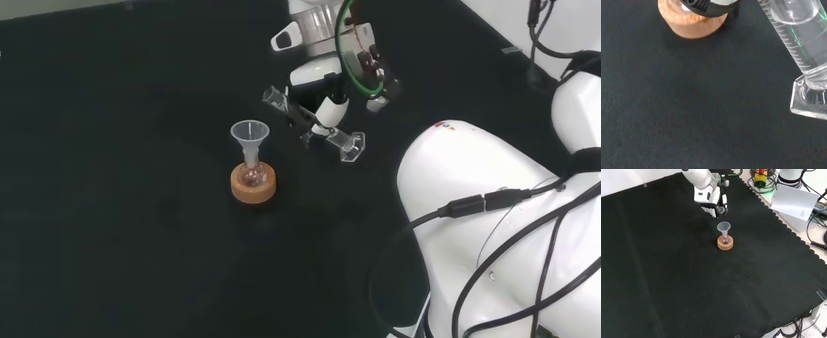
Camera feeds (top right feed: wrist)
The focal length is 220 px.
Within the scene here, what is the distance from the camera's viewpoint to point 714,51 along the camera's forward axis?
0.817ft

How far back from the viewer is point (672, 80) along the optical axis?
248mm

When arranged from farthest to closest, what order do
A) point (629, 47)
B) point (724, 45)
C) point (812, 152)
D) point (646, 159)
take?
point (629, 47) → point (724, 45) → point (646, 159) → point (812, 152)

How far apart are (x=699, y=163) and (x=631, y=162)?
2.90 inches

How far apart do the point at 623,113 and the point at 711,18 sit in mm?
145

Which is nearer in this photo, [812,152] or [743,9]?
[812,152]

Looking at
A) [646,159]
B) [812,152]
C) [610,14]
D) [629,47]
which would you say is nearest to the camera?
[812,152]

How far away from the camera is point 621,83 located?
262 mm

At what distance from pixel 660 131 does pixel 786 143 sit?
0.418 feet

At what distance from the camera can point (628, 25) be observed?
0.289 meters

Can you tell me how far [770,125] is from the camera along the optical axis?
0.209 meters

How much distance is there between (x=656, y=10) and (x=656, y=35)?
1.53 inches

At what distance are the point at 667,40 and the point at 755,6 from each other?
0.113 m

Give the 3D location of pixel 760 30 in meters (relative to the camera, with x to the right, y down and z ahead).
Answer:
(0.051, -0.061, 0.244)

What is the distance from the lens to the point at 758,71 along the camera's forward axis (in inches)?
9.04

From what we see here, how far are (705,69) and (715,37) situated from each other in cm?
4.3

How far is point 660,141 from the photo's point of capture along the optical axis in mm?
228

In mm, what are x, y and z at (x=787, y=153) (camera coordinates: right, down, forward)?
(66, 63, 199)

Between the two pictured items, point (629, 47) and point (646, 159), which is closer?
point (646, 159)

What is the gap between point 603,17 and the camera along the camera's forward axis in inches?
11.99

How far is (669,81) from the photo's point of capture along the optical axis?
249 mm

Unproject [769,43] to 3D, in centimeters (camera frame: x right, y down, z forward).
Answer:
(5.9, -4.5, 23.7)

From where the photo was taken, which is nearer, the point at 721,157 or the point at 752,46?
the point at 721,157
